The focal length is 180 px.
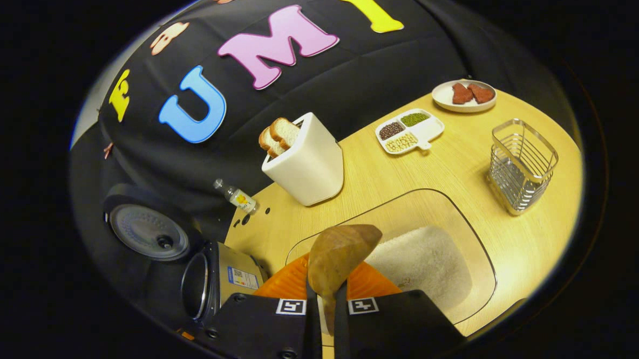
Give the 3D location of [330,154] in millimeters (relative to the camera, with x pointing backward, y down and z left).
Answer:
(-398, -65, -26)

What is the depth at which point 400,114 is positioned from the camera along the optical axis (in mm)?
438

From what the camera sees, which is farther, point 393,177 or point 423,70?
point 423,70

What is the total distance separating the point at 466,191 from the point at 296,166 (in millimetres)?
319

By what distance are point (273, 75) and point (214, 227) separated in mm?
955

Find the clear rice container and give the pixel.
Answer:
(427,260)

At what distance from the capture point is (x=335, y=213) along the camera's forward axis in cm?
36.8

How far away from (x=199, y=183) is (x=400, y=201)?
841 millimetres

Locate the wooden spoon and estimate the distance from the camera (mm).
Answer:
(337,260), 81 mm

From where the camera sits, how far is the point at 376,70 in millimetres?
490

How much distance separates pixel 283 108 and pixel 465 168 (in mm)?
579

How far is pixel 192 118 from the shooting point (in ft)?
1.620

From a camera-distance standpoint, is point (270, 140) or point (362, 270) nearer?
point (362, 270)

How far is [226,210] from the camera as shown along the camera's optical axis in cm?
83.0

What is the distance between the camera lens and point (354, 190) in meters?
0.382

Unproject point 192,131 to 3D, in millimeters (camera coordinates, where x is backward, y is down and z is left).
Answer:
(-523, -216, 507)

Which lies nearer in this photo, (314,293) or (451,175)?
(314,293)

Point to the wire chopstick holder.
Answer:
[520,165]

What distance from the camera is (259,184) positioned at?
75.2cm

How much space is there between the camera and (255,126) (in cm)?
58.7
